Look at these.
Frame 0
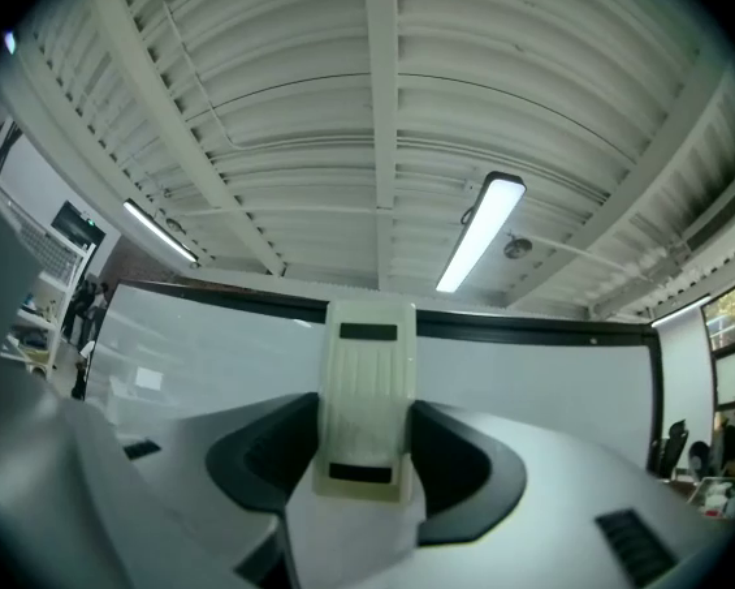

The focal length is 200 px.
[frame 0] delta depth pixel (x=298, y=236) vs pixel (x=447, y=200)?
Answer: approximately 2.5 feet
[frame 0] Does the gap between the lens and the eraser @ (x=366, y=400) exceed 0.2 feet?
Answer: yes
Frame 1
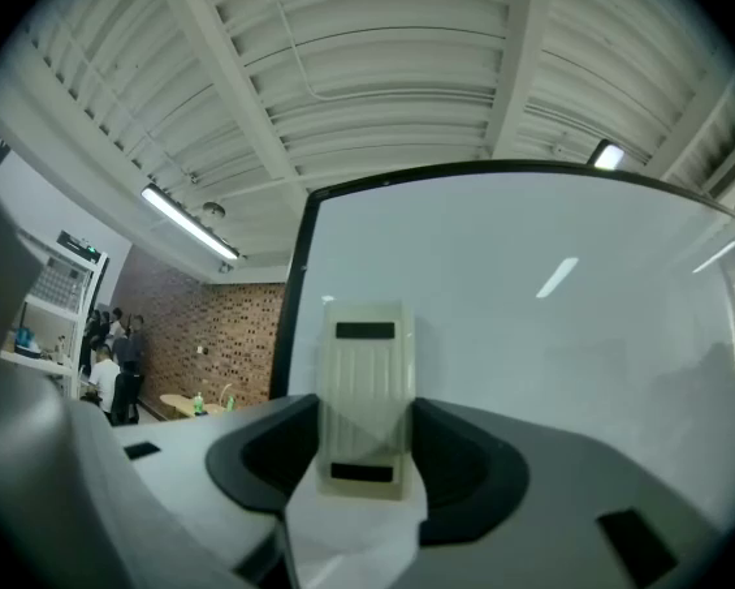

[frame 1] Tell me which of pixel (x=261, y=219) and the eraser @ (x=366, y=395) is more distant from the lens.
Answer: pixel (x=261, y=219)
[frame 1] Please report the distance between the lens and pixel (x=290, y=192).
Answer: approximately 4.8 feet
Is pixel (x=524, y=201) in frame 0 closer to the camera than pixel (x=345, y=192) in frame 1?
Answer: no
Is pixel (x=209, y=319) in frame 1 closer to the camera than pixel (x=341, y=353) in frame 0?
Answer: no
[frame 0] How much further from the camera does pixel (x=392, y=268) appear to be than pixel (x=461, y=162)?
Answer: approximately 4.2 feet
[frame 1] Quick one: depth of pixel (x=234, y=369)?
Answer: approximately 7.2 feet
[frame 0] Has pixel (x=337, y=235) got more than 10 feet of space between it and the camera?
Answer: no
